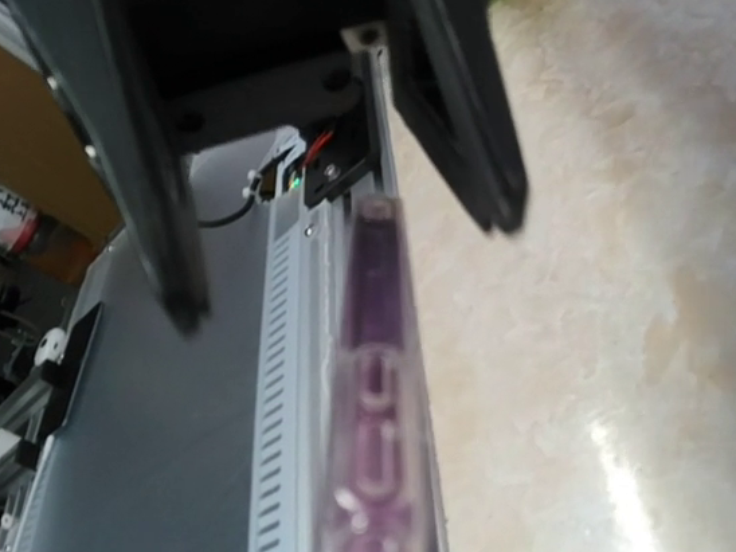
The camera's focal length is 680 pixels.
The distance from the camera to point column 584, row 147 is 0.332 metres.
Ranking point column 410, row 218 and point column 301, row 504 by depth, the farther comes out as point column 410, row 218.
When point column 42, row 234 and point column 266, row 305 are compared by camera distance, the farther is point column 42, row 234.
Along the camera's viewing axis, point column 171, row 496 is 0.441 metres out.
The 3D distance between point column 301, row 504 and point column 410, row 218 comes to 0.178 metres.
Straight-line distance, point column 203, row 433 to point column 266, row 305: 0.099 metres.
Seen from the camera, point column 203, row 433 lies at a depth of 0.454 metres.
